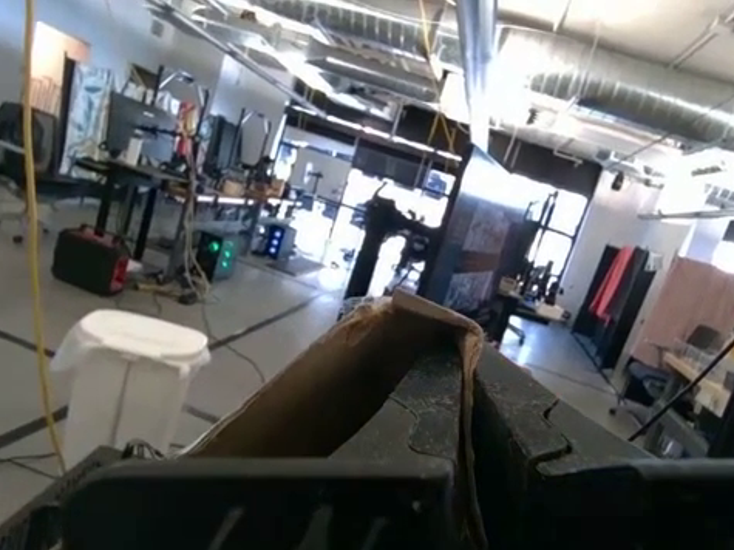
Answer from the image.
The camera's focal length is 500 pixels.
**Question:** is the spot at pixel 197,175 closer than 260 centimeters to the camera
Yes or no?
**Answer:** no

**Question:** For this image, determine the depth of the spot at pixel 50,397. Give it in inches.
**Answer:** 96.1 inches

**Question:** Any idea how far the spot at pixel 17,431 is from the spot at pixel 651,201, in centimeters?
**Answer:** 592.0 centimeters

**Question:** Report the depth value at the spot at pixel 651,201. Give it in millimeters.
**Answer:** 5456 millimeters

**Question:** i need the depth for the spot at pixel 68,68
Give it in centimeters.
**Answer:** 516.7 centimeters

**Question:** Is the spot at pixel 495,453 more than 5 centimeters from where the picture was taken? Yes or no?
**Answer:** yes

